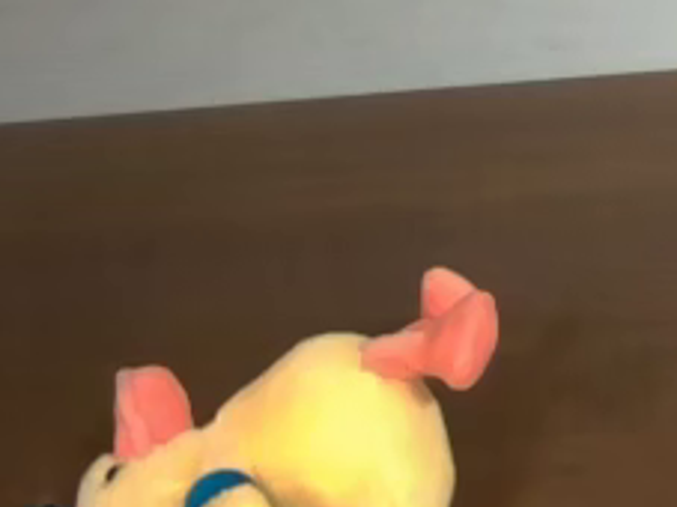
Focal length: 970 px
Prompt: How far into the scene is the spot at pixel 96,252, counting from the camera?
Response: Around 0.535 metres.

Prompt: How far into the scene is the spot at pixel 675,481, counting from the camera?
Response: Around 0.309 metres.

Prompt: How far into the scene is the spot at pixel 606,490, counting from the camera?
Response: Around 0.315 metres.

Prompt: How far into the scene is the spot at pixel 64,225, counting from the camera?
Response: Around 0.570 metres.

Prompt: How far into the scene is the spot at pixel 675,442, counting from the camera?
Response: Around 0.324 metres.

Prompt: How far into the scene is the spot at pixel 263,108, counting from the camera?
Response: Around 0.654 metres.

